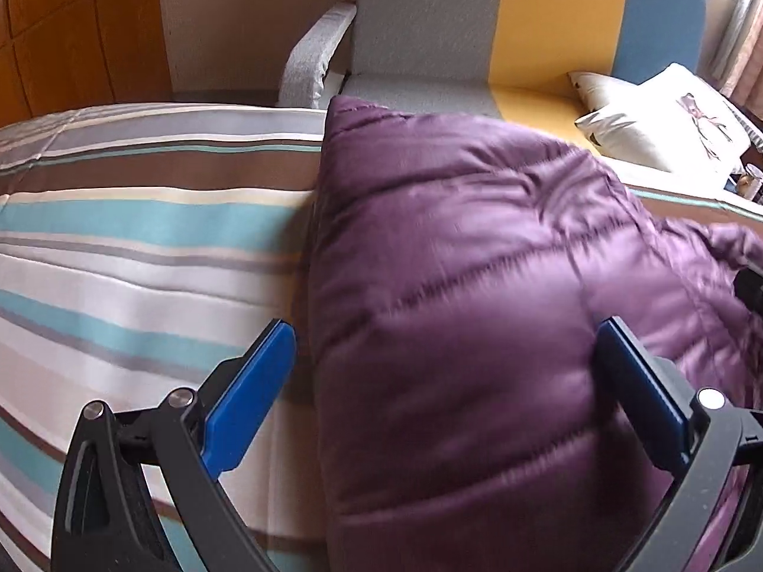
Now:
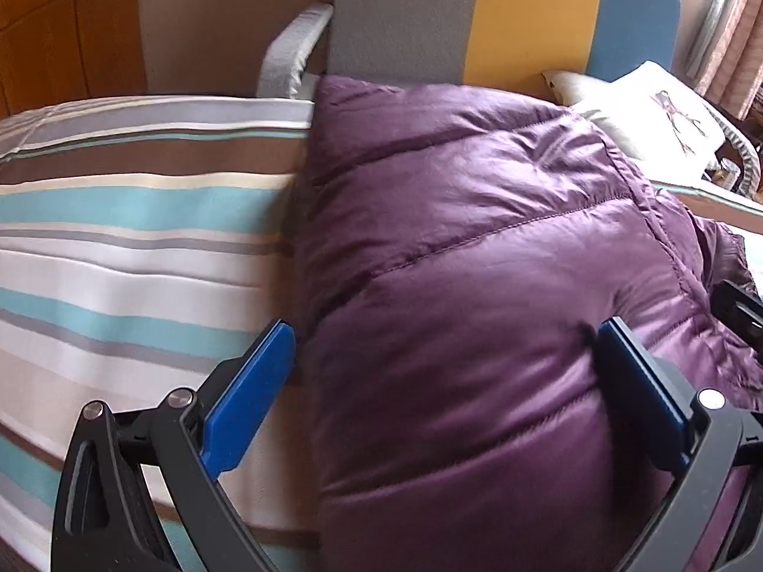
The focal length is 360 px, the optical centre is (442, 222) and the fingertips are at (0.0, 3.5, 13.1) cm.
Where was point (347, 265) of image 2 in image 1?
[351, 303]
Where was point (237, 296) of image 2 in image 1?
[256, 316]
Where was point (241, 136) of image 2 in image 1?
[261, 150]
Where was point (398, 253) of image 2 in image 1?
[399, 294]
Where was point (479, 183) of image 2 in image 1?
[481, 222]
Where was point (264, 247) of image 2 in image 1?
[282, 267]
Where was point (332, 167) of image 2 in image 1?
[342, 199]
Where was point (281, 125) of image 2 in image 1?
[301, 137]
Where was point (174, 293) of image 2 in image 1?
[196, 311]
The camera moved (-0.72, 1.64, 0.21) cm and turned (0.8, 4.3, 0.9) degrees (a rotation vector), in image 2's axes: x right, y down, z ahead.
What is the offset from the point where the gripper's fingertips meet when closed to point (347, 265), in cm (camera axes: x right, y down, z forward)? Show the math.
Match in image 1: (351, 303)
Lens distortion: small
Corrected for the turn = (351, 303) rotated by (-0.8, -4.3, -0.9) degrees = (323, 312)
Disparity in y = 312 − 265 = 47 px
Pixels from centre = 312 − 222 = 90 px
Depth = (focal length × move down − pixels from centre × move ahead) ÷ disparity = (360 × 1.64 − 90 × 0.21) ÷ 47 = (590.4 − 18.9) ÷ 47 = 571.5 ÷ 47 = 12.2 cm
Right of the camera = (x − centre x) × depth ÷ focal length = (347 − 442) × 12.2 ÷ 360 = -3.2 cm
Down from the camera = (y − centre y) × depth ÷ focal length = (265 − 222) × 12.2 ÷ 360 = 1.5 cm
From the fingertips = (right, down, depth) − fingertips = (-3.2, 1.5, 12.2) − (0.0, 3.5, 13.1) = (-3.2, -2.0, -0.9) cm
Would the fingertips close on that exact spot? no
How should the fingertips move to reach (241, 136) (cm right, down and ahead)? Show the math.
Match in image 1: (261, 150)
Lens distortion: too large to triangulate
Estimated depth ≈ 26.6 cm
Right of the camera ≈ -17.1 cm
Down from the camera ≈ -7.2 cm
From the fingertips = (right, down, depth) − fingertips = (-17.1, -7.2, 26.6) − (0.0, 3.5, 13.1) = (-17.1, -10.7, 13.5) cm
Would the fingertips close on that exact spot? no
